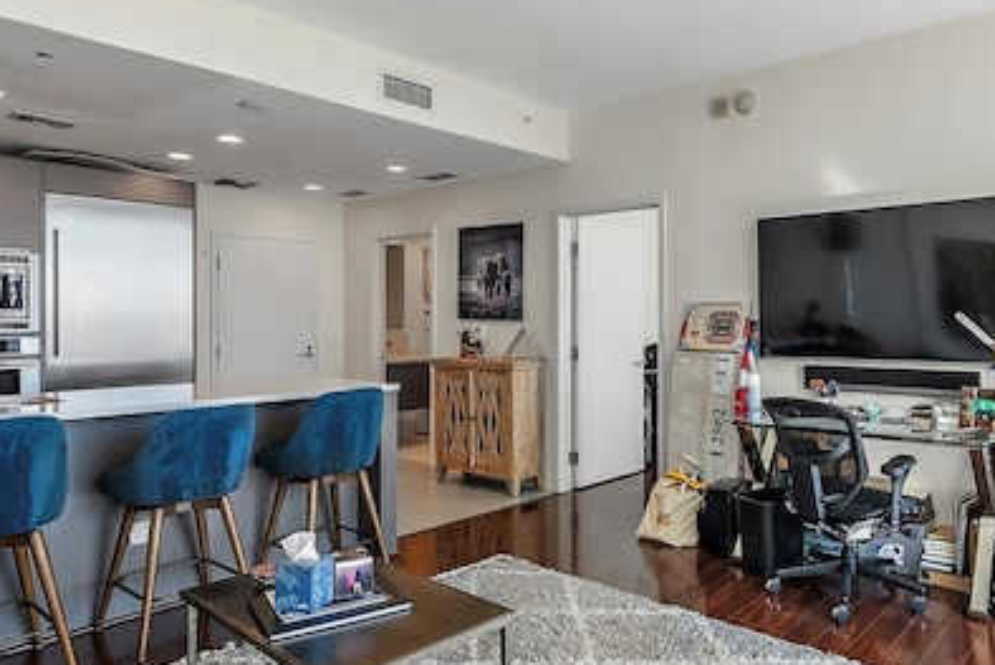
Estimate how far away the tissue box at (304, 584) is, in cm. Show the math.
Edge pixels: (273, 584), (334, 584)
Physical size ≈ 15.4 cm
Size in pixels = 334 − 273 = 61 px
Focal length ≈ 770 px
Distance = focal length × physical size / size in pixels = 770 × 15.4 / 61 = 194.4 cm
